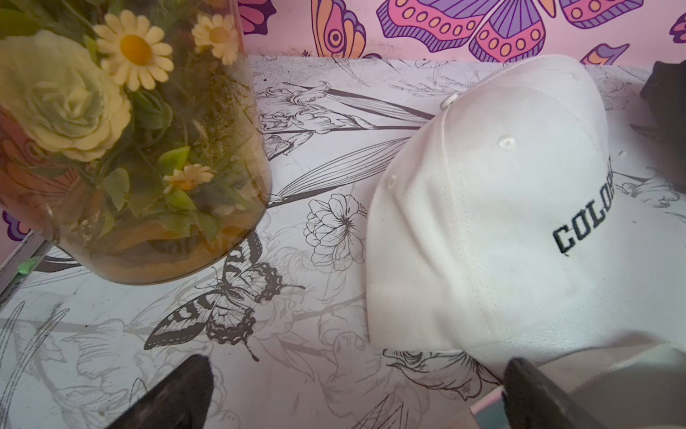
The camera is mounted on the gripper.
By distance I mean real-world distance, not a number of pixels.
Going straight from the spot at (390,139) to the spot at (214,350) covers 0.209 m.
Between the spot at (231,276) and the spot at (390,139), the one that lies farther from the camera is the spot at (390,139).
Of the spot at (240,123) and the spot at (584,1), the camera is closer to the spot at (240,123).
